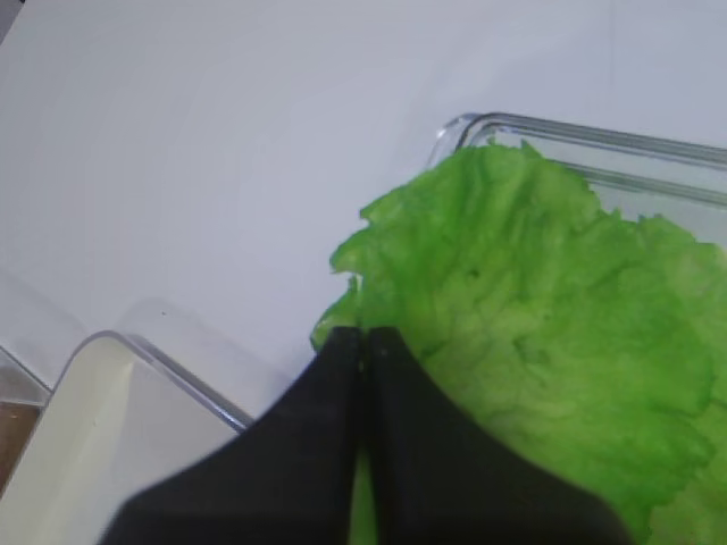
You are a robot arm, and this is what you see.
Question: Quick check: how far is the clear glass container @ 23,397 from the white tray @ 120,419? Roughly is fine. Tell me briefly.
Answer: Around 6 centimetres.

